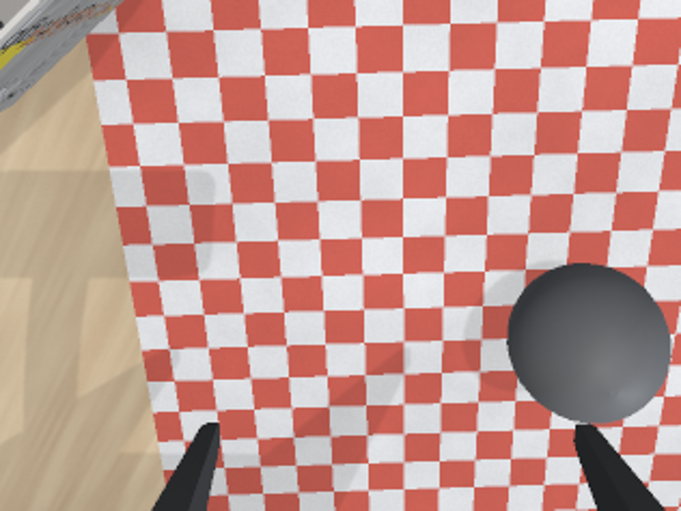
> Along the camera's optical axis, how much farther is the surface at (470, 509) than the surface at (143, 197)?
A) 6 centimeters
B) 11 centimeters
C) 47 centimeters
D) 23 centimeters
A) 6 centimeters
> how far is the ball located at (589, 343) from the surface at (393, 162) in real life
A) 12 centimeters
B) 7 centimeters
B) 7 centimeters
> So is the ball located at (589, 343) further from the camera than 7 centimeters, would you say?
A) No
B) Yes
B) Yes
